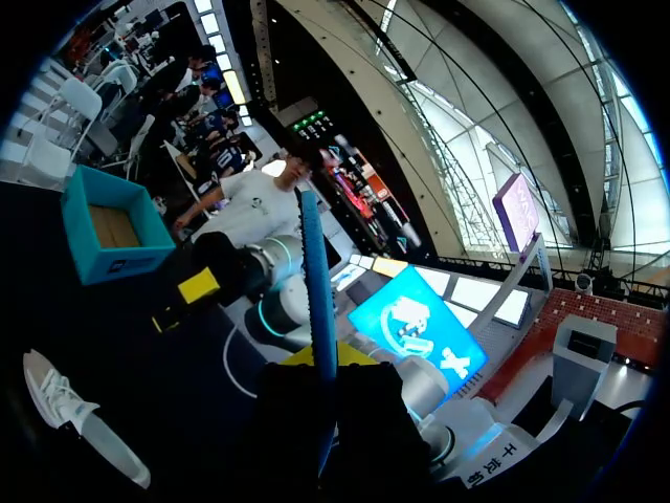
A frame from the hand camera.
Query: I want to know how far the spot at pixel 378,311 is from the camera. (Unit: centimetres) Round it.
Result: About 160 cm.
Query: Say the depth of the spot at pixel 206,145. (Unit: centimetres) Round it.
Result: Its depth is about 255 cm.
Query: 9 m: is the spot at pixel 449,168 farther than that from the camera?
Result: No
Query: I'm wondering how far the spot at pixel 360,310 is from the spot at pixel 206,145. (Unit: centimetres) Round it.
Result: Approximately 302 cm.
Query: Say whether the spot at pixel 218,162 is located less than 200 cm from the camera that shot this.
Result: No
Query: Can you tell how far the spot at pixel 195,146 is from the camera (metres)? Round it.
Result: It's about 2.22 m away.
